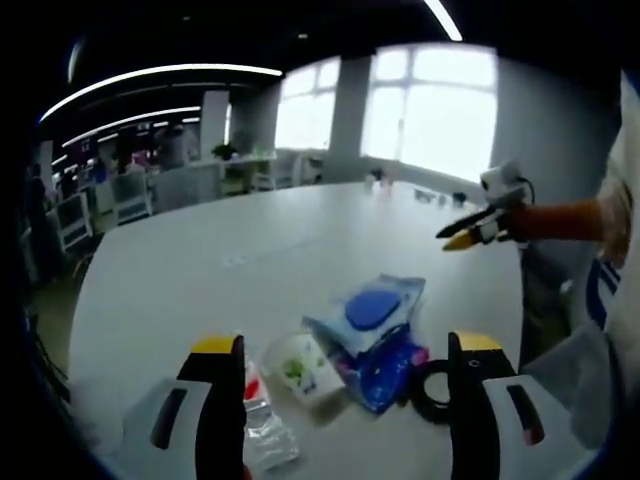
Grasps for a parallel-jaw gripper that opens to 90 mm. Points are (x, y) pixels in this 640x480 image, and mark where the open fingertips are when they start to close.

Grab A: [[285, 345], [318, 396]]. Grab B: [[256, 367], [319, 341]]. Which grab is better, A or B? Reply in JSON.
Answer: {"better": "B", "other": "finger_hits_object"}

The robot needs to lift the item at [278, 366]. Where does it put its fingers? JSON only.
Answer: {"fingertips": [[285, 398], [319, 342]]}

